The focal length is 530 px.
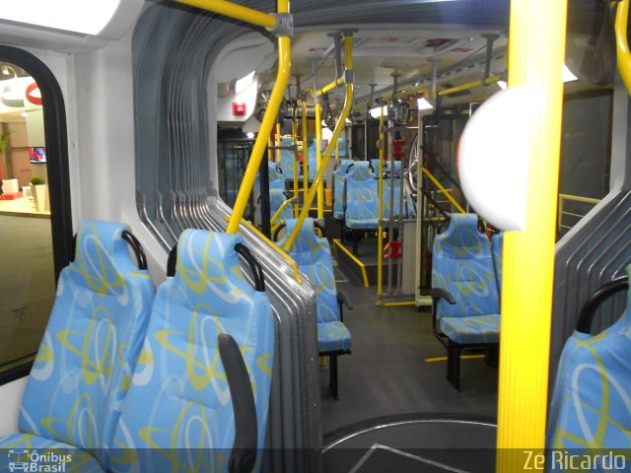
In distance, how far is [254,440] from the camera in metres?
1.70

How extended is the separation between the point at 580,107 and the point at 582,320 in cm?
352

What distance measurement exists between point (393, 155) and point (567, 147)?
6.29 feet

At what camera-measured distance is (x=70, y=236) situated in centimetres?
289

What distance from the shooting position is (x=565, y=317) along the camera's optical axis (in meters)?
2.87

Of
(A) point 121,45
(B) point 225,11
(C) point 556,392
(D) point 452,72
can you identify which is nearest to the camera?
(C) point 556,392

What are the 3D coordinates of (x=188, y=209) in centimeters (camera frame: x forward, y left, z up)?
(318, 75, 16)

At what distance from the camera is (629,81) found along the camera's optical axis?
1286mm

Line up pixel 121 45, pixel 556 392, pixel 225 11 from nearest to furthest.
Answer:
pixel 556 392 → pixel 225 11 → pixel 121 45

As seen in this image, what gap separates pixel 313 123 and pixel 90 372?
13.0 metres

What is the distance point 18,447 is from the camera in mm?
2348

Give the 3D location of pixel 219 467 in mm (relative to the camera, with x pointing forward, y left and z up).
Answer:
(1828, 329, -790)

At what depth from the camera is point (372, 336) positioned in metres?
5.38

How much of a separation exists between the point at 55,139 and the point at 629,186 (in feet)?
10.3

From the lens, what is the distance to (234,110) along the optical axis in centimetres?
468

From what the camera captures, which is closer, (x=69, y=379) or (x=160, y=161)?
(x=69, y=379)

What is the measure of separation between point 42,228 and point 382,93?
7597 mm

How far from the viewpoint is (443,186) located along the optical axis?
602 centimetres

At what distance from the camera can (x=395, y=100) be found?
6.15 m

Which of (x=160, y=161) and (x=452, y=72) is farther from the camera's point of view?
(x=452, y=72)

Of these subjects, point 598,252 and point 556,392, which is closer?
point 556,392

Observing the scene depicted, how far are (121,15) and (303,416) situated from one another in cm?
185

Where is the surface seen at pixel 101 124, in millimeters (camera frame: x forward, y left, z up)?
(2730, 1095, 571)
